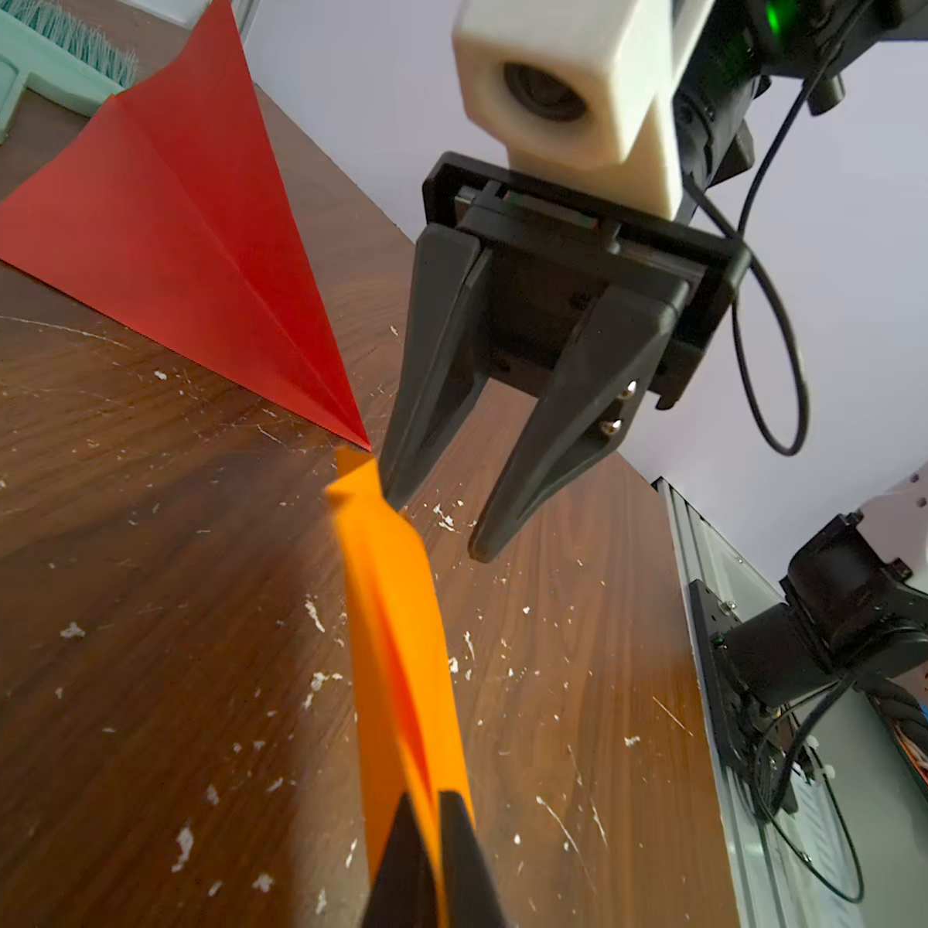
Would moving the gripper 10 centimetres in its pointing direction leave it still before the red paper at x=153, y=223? Yes.
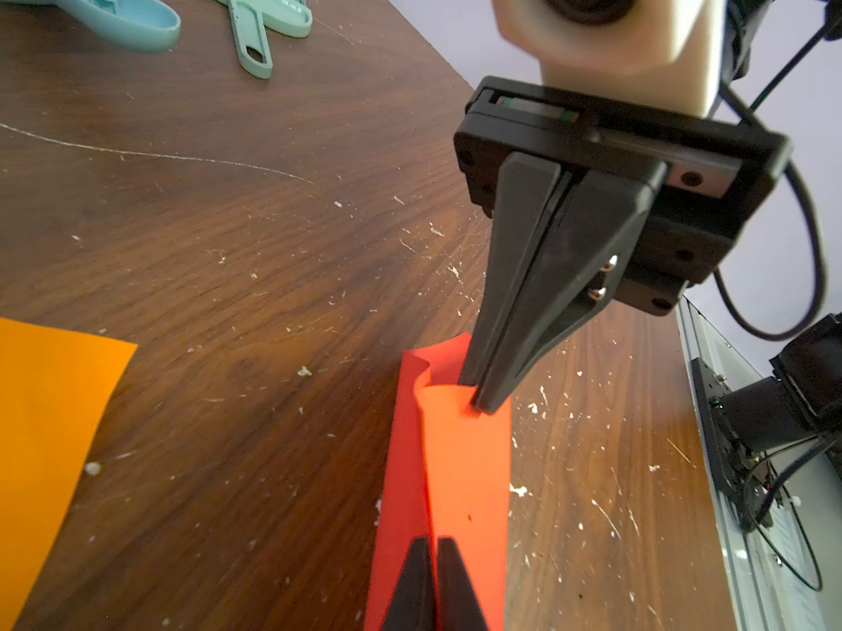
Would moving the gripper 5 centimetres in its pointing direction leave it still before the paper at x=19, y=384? No.
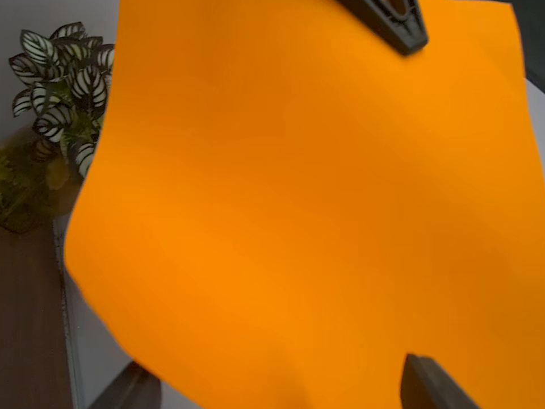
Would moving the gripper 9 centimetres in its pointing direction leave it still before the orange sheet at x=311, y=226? No.
